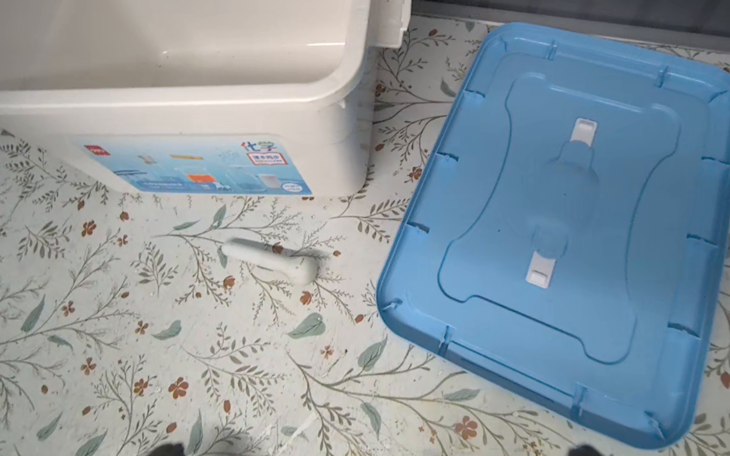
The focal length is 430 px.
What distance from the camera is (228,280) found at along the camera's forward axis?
409mm

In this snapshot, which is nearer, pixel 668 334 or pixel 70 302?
pixel 668 334

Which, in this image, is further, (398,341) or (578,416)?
(398,341)

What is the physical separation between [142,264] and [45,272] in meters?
0.11

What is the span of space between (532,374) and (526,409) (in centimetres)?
2.5

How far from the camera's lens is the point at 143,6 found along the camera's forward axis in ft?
1.55

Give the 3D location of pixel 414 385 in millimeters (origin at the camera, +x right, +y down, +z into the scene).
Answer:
(40, 119, 347)

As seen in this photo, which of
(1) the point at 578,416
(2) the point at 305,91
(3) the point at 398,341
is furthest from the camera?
(3) the point at 398,341

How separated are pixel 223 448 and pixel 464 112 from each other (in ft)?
1.18

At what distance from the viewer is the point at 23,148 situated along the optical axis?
51.3 centimetres

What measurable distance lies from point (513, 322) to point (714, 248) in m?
0.17

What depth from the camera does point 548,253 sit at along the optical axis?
36.3 centimetres

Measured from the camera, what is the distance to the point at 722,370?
1.035 feet

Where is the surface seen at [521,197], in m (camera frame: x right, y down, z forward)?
(0.142, -0.026, 0.387)

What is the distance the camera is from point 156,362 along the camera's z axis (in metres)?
0.39

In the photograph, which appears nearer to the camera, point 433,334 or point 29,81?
point 433,334

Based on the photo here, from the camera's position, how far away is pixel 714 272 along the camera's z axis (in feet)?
1.09

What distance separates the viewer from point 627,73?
0.42 metres

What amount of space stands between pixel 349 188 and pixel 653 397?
28.6cm

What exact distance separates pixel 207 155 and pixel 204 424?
20.8 centimetres

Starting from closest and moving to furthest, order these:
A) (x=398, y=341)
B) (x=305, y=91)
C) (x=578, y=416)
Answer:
(x=305, y=91), (x=578, y=416), (x=398, y=341)

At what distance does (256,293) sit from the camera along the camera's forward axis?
0.40 m

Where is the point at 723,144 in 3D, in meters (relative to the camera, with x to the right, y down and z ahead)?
(0.318, -0.069, 0.373)
